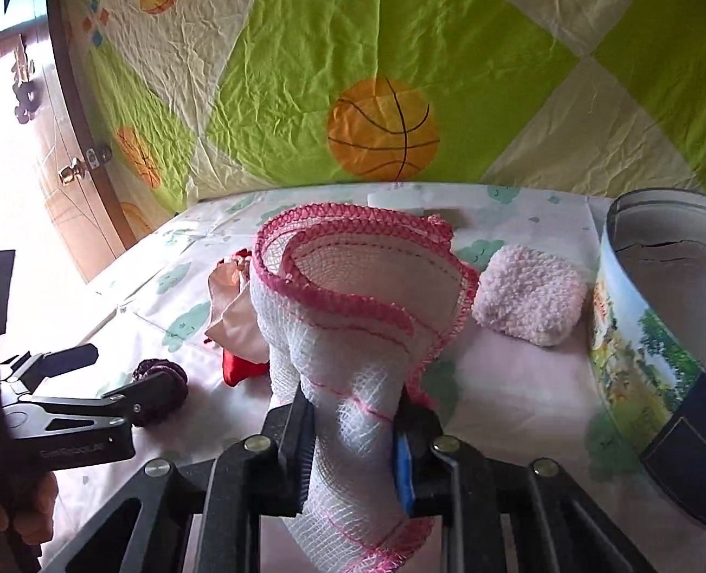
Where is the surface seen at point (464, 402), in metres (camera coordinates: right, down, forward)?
(0.060, 0.062, 0.166)

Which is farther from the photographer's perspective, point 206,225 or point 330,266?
point 206,225

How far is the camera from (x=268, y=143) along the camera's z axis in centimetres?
45.6

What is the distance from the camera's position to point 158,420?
19.0 centimetres

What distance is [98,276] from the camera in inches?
18.25

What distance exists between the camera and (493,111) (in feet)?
1.02

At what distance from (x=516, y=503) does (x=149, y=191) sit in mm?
897

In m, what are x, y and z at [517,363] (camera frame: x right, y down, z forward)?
(0.097, 0.045, 0.176)

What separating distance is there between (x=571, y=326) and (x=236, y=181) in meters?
0.55

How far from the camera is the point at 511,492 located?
0.06 m

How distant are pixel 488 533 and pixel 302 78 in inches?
17.77

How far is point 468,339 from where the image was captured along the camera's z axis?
0.20 metres

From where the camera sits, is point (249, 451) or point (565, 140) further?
point (565, 140)

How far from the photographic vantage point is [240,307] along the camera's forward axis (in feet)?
0.62

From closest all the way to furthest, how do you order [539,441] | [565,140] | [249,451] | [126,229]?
1. [249,451]
2. [539,441]
3. [565,140]
4. [126,229]

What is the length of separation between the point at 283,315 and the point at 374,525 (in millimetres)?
70

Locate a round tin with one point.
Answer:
[681, 355]

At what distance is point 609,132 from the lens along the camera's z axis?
26.5 centimetres
